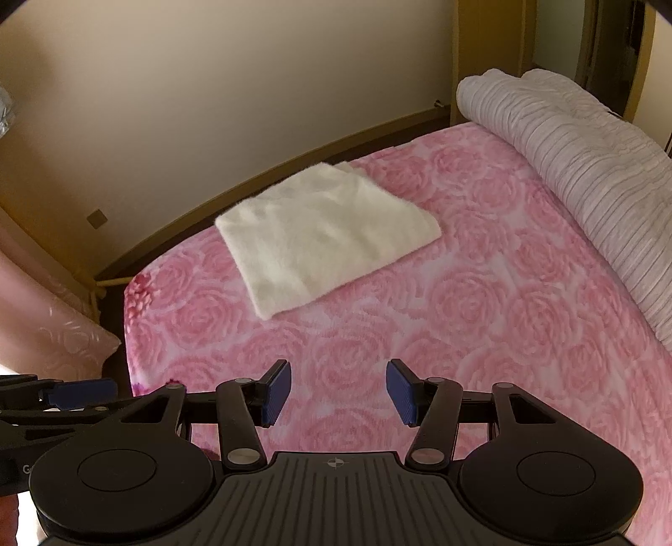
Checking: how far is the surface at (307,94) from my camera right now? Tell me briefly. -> Depth: 48.8 inches.
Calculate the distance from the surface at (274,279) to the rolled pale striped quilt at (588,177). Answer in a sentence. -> I'd say 23.8 inches.
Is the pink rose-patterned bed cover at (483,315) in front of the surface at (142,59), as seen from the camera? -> yep
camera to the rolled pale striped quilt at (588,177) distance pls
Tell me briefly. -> About 16.4 inches from the camera.
